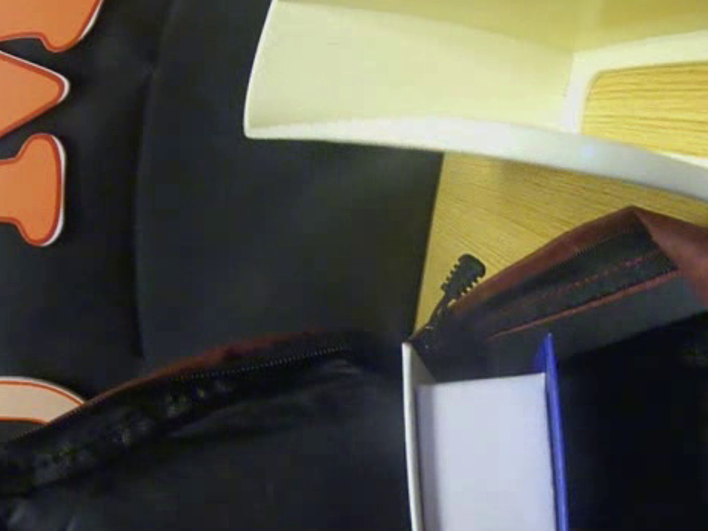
Operator: Depth check: which is nearer the camera, the point at 553,122 or the point at 608,123? Answer in JSON.
Robot: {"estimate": "point at 608,123"}
Operator: how far is it the point at 502,462 to the point at 354,62
(in cm) Answer in JSON.
Robot: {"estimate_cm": 23.8}
Operator: Check whether the distance from the camera to the point at 355,220 exceeds 40 centimetres. Answer in JSON.
Robot: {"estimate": true}
Operator: Is the point at 502,462 nearer than 7 centimetres to the camera or not? Answer in JSON.
Robot: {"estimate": false}
Operator: Which is closer: the point at 354,62, the point at 168,272? Answer in JSON.
Robot: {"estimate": "point at 354,62"}
Operator: Depth to the point at 274,79, please. (in cm) Answer in JSON.
Robot: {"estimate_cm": 25.0}
Operator: What's the distance between the point at 355,220 and the point at 168,272 in cm? Answer in JSON.
Robot: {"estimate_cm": 20.5}
